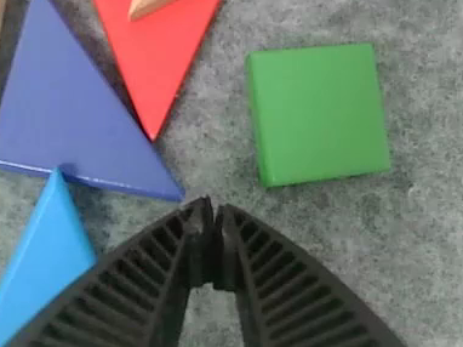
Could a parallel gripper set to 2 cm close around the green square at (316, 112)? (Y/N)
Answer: N
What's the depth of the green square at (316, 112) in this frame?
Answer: approx. 139 mm
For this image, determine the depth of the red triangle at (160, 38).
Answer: approx. 140 mm
